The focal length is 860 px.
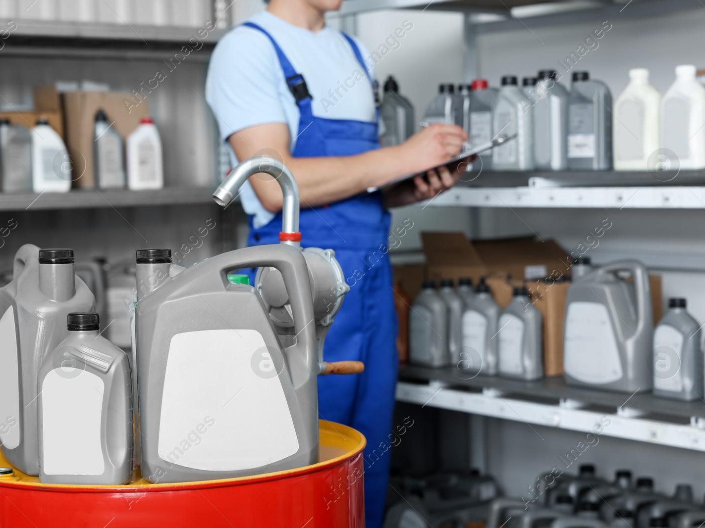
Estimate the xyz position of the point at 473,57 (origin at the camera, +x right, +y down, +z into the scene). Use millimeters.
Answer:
(414, -709, 2931)

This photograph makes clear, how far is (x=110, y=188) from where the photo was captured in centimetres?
258

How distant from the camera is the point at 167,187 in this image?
8.71 feet

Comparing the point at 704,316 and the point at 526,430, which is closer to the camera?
the point at 704,316

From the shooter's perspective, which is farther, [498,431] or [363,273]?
[498,431]

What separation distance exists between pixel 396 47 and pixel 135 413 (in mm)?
2219

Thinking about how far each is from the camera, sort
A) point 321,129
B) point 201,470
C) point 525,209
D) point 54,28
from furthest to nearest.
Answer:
1. point 525,209
2. point 54,28
3. point 321,129
4. point 201,470

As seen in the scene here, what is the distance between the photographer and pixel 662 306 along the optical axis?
244cm

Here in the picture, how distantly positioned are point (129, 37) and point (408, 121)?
32.9 inches

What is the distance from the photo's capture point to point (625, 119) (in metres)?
1.98

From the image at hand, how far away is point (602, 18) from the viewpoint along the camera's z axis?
8.36ft

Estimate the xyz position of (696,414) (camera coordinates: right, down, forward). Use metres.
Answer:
(0.75, 0.33, 1.85)

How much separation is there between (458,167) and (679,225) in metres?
0.88

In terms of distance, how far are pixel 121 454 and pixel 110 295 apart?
5.46ft

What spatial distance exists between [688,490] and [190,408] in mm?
1671

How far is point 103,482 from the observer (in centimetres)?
102

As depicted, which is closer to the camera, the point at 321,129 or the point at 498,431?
the point at 321,129

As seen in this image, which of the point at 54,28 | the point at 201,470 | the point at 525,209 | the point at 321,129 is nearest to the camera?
the point at 201,470

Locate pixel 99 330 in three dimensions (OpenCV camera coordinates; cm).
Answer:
(-31, 8, 105)

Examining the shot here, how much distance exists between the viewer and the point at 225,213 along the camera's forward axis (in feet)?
10.00

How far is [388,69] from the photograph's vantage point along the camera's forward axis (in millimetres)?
3119

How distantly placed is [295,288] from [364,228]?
911mm

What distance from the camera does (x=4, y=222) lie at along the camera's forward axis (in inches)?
106
